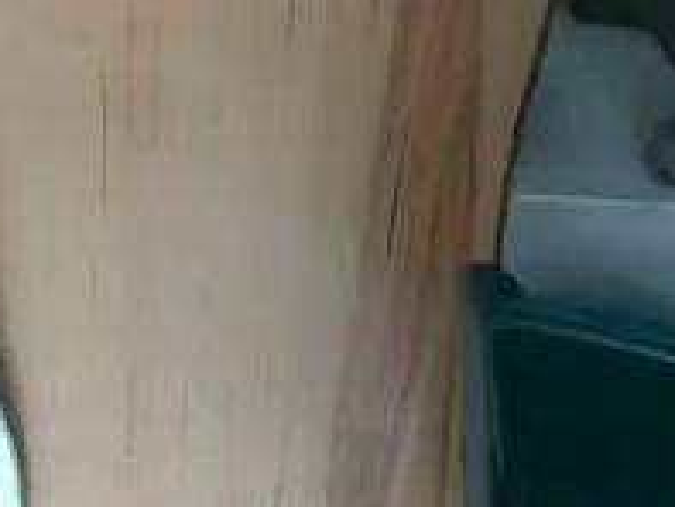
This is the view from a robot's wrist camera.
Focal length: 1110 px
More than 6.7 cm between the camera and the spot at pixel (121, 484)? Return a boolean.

True

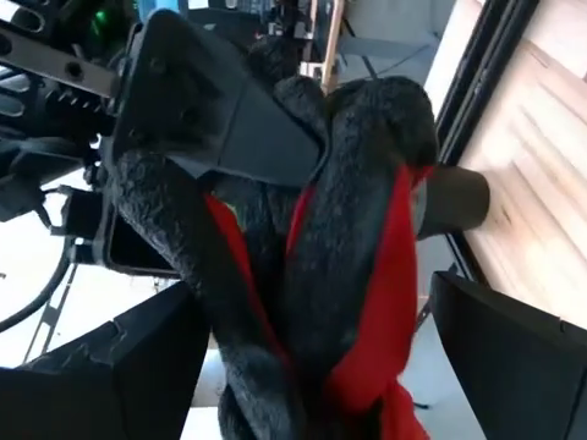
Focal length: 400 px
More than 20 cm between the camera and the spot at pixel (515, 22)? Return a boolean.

True

